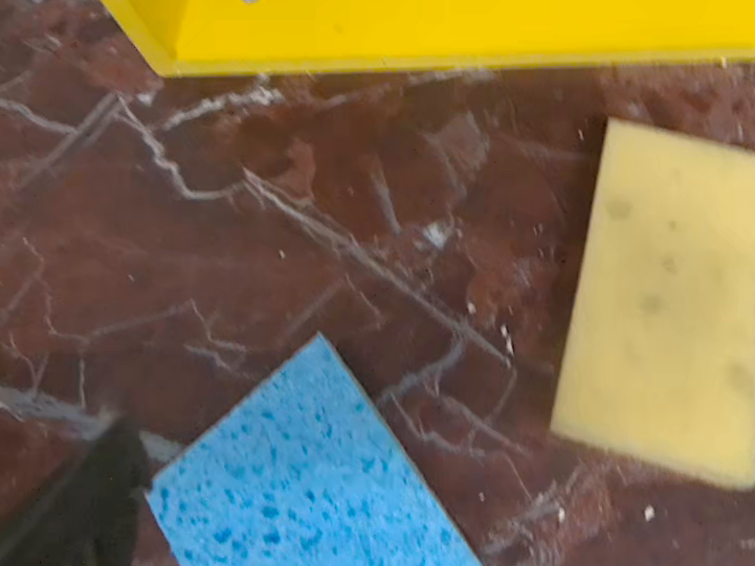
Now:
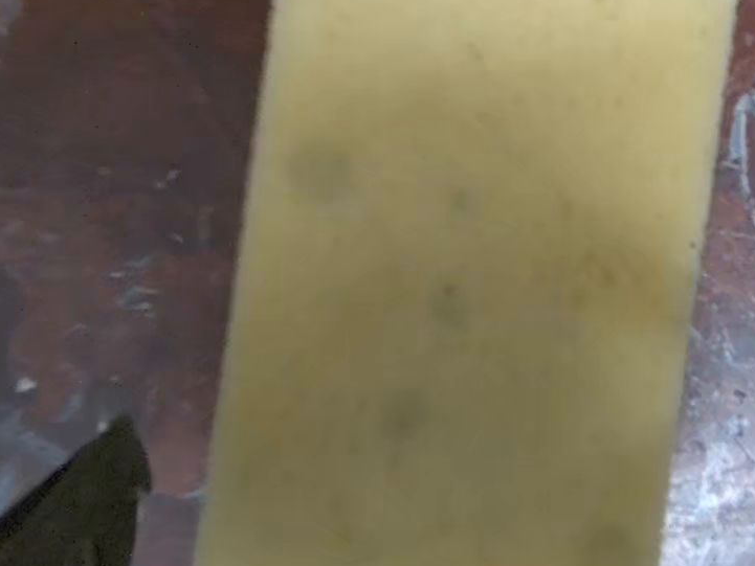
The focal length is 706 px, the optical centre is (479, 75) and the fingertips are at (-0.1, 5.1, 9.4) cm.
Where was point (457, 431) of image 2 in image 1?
[674, 313]
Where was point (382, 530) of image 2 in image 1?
[644, 349]
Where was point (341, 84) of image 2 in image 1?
[627, 180]
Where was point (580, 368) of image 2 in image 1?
[722, 294]
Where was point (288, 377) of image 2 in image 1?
[607, 282]
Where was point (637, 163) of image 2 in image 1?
[742, 220]
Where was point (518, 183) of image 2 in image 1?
[694, 222]
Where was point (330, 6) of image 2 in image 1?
[623, 153]
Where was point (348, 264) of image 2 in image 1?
[631, 242]
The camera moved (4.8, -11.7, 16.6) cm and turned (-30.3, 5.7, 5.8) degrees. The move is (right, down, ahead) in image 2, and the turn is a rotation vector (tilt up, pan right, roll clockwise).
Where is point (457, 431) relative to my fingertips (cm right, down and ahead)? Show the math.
In image 1: (674, 313)
Lens distortion: small
Without the rotation = (674, 313) rotated by (30.3, -5.7, -5.8) degrees = (598, -88)
Shift in y = -88 - 431 = -519 px
Pixels from centre = -88 - 75 = -163 px
Depth = (focal length * move down - pixels from centre * move ahead) / shift = (706 * (-11.7) - (-163) * 16.6) / (-519) = (-8260.2 - (-2705.8)) / (-519) = -5554.4 / (-519) = 10.7 cm
Right of the camera ≈ -0.3 cm
Down from the camera ≈ 5.1 cm
Offset = (right, down, depth) - fingertips = (-0.3, 5.1, 10.7) - (-0.1, 5.1, 9.4) = (-0.2, 0.0, 1.3) cm
Between the fingers? maybe
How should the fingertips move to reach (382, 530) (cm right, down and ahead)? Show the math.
In image 1: (644, 349)
Lens distortion: small
Without the rotation = (644, 349) rotated by (30.3, -5.7, -5.8) degrees = (570, -52)
Shift in y = -52 - 530 = -582 px
Pixels from centre = -52 - 75 = -127 px
Depth = (focal length * move down - pixels from centre * move ahead) / shift = (706 * (-11.7) - (-127) * 16.6) / (-582) = (-8260.2 - (-2108.2)) / (-582) = -6152 / (-582) = 10.6 cm
Right of the camera ≈ -1.5 cm
Down from the camera ≈ 6.4 cm
Offset = (right, down, depth) - fingertips = (-1.5, 6.4, 10.6) - (-0.1, 5.1, 9.4) = (-1.4, 1.3, 1.2) cm
Between the fingers? maybe
